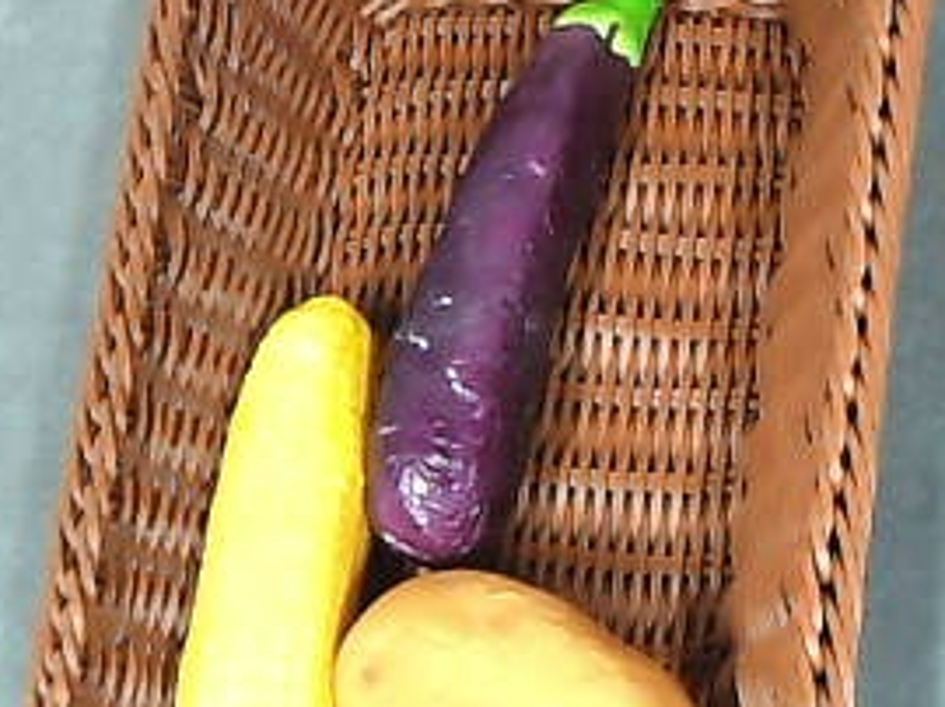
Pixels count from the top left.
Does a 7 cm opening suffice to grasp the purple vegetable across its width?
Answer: yes
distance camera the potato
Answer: roughly 34.9 cm
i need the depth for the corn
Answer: roughly 38.1 cm
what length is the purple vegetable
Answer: roughly 15.2 cm
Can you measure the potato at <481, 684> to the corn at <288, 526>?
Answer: roughly 6.9 cm
